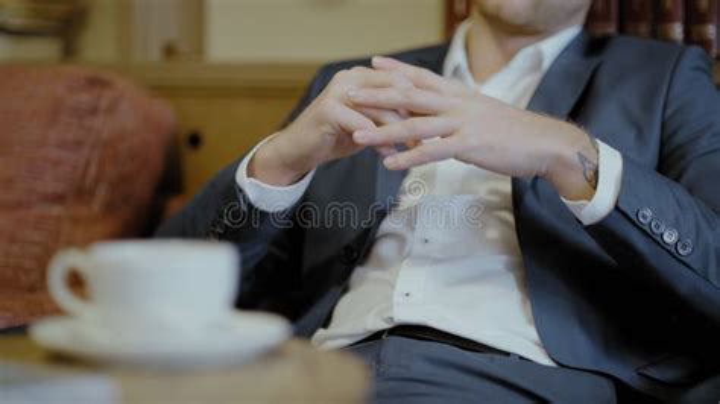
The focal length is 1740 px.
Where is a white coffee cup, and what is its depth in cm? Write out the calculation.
Location: (149, 283)
Opposite edges: (49, 283), (237, 281)
Size in the image = sqrt((237 - 49)^2 + (283 - 281)^2) = 188 px
Real size: about 12.3 cm
Depth = focal length * real size / size in the image = 1740 * 12.3 / 188 = 113.8 cm
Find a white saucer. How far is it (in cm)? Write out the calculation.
Location: (164, 345)
Opposite edges: (37, 342), (289, 336)
Size in the image = sqrt((289 - 37)^2 + (342 - 336)^2) = 252 px
Real size: about 16.5 cm
Depth = focal length * real size / size in the image = 1740 * 16.5 / 252 = 113.9 cm
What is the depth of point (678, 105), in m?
1.66
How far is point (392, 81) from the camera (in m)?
1.54
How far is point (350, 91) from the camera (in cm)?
156.1
